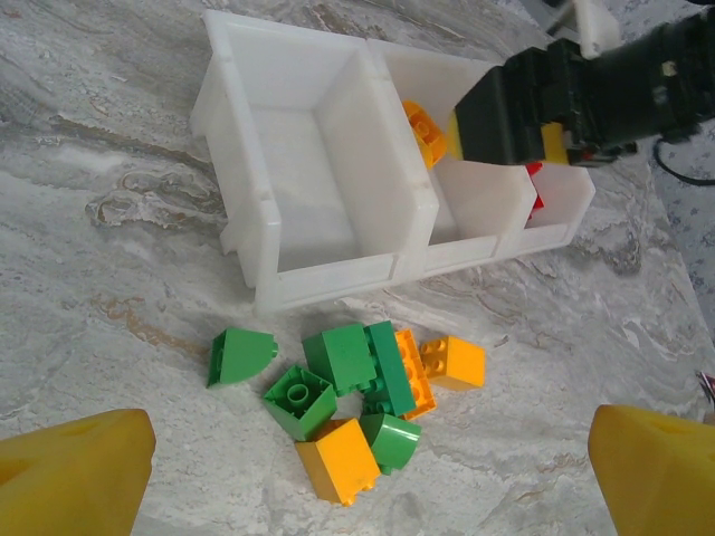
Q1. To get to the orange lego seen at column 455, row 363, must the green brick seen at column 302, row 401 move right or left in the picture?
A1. right

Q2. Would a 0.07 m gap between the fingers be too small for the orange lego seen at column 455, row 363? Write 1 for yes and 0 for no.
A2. 0

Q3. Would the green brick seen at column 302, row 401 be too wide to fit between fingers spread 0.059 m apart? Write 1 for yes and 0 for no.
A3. 0

